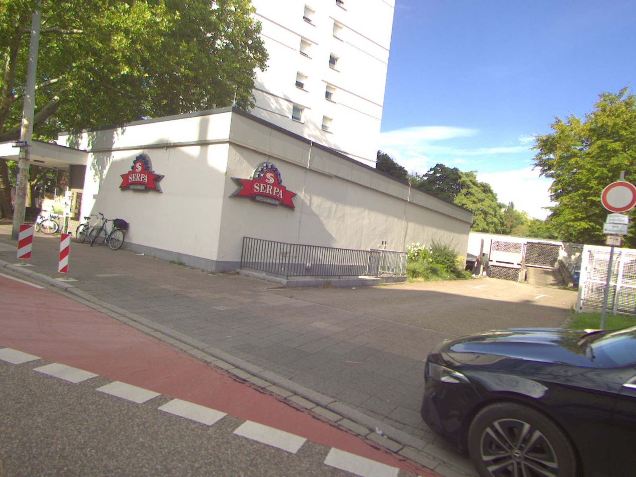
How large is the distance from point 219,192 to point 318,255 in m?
4.77

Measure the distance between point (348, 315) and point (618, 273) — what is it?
35.7ft

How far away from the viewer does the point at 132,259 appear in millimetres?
12255

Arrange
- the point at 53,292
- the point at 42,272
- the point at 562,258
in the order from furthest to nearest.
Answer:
the point at 562,258 > the point at 42,272 > the point at 53,292

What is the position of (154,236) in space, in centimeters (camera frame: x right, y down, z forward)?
(-539, -5, 1313)

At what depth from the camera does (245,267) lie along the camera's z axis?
1183cm

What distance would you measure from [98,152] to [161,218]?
5529 millimetres

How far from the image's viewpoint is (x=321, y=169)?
46.2 feet

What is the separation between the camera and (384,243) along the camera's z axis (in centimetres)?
1836

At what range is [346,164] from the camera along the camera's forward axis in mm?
15254

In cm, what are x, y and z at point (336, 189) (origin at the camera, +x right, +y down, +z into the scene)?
(73, -179, 1506)

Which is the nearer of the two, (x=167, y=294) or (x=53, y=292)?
(x=53, y=292)

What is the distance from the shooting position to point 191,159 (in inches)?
475

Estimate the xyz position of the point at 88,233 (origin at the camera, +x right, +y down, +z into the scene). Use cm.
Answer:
(-894, -18, 1569)

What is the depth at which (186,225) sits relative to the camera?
39.4ft

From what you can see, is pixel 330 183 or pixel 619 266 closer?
pixel 619 266

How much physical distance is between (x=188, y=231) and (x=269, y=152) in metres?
3.37

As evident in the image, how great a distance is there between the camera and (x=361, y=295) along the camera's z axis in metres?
10.9

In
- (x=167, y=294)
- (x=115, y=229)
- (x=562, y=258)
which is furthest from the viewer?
(x=562, y=258)

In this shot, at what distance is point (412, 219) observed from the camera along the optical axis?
67.3 feet

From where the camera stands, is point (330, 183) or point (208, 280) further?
point (330, 183)

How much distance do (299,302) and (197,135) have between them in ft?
20.7

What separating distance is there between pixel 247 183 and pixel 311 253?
390 cm
